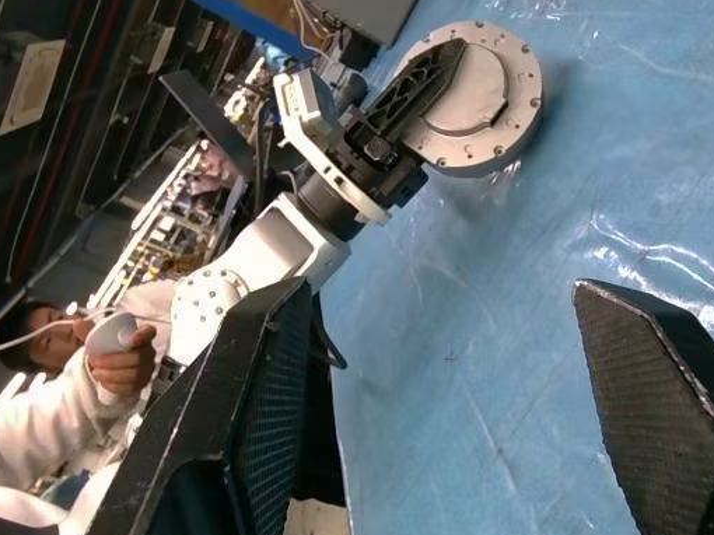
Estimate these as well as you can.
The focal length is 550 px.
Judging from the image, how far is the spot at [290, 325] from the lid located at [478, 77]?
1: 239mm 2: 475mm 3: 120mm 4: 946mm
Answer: 1
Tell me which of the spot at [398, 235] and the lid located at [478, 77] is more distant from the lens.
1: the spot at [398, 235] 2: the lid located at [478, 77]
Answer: 1
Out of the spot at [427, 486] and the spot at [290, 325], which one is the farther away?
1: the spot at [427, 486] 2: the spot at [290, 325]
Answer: 1
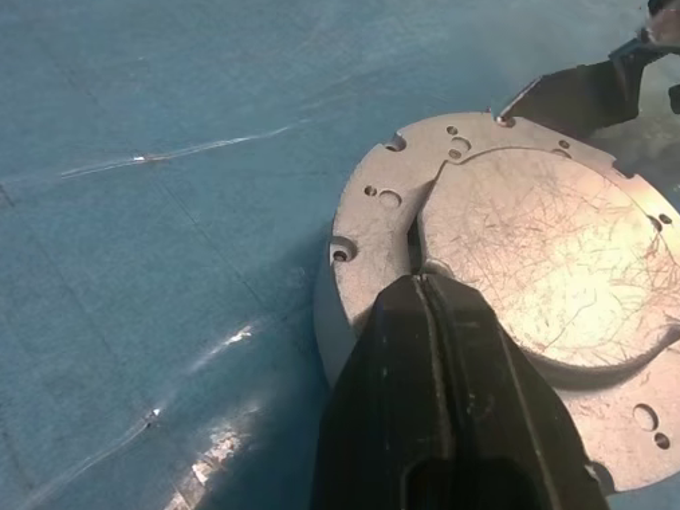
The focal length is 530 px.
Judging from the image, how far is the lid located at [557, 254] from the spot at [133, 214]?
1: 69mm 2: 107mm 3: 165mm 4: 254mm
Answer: 2
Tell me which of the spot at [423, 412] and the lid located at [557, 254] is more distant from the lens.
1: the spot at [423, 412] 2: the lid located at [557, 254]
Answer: 2
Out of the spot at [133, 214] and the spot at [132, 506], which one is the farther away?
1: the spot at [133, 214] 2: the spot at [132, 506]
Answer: 1
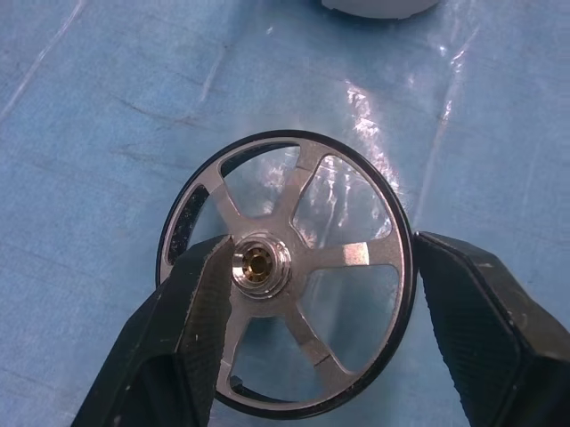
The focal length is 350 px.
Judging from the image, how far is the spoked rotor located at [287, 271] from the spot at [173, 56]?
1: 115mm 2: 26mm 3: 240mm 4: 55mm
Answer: 1
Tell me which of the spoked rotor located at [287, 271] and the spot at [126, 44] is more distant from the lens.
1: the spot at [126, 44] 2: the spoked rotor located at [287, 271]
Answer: 1
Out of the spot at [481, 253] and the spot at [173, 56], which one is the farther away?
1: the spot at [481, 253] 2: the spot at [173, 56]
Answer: 2
